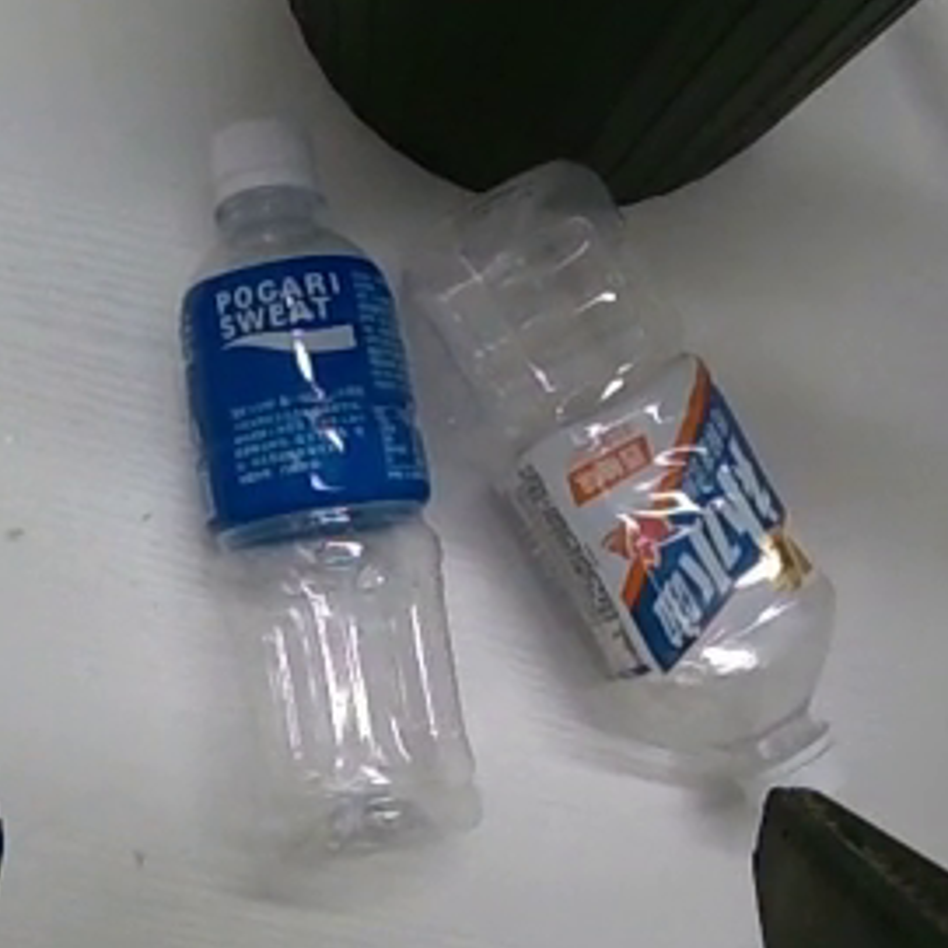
### distance camera the bottle near 299,393
Round it.
Approximately 36cm

### Confirm or deny: the bottle near 299,393 is wider than 3cm. True or false?
True

### Tell me the actual length of the bottle near 299,393. Round it.
Approximately 21cm

